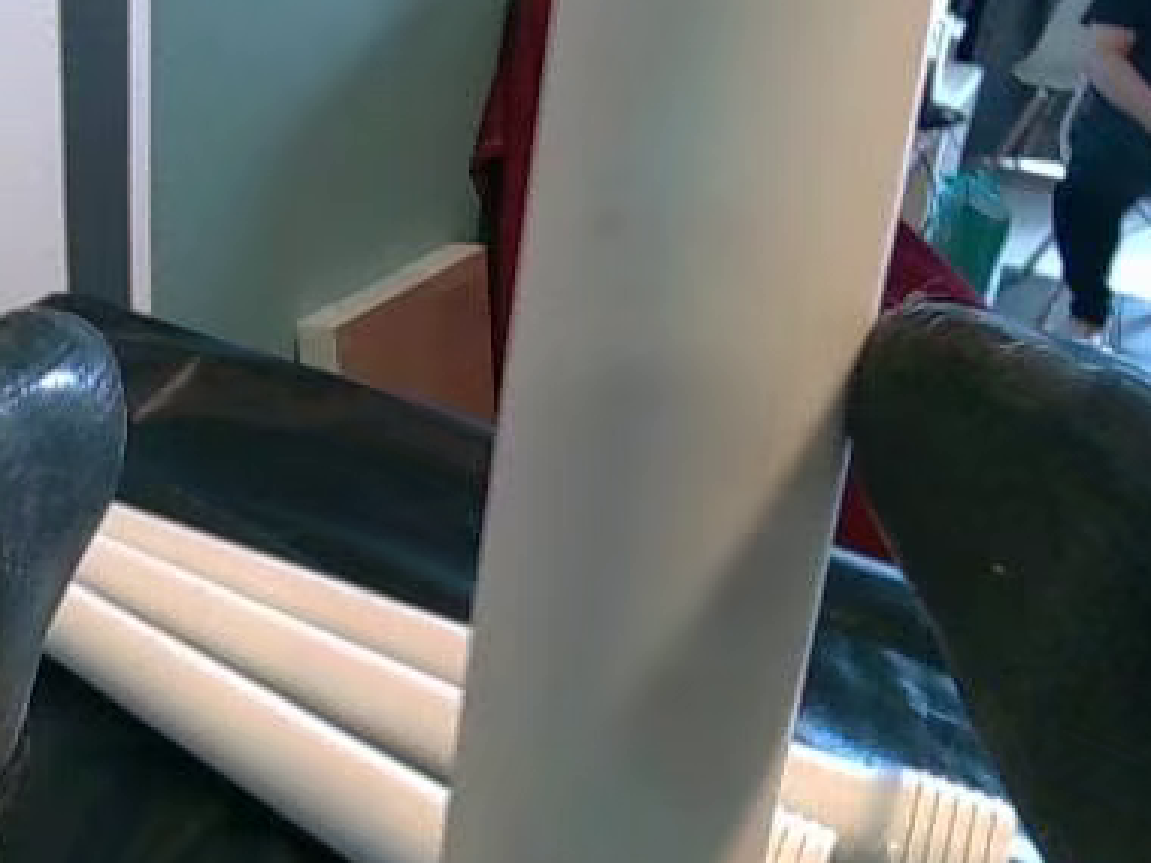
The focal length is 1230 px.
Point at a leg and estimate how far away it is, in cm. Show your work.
Pixel: (701, 295)
Endpoints: (522, 264), (873, 311)
Span in the image = sqrt((873 - 522)^2 + (311 - 264)^2) = 354 px
Physical span: about 2.7 cm
Distance = focal length * physical span / span in the image = 1230 * 2.7 / 354 = 9.4 cm
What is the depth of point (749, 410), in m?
0.093
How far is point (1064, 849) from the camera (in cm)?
7.2
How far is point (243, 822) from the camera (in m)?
0.414
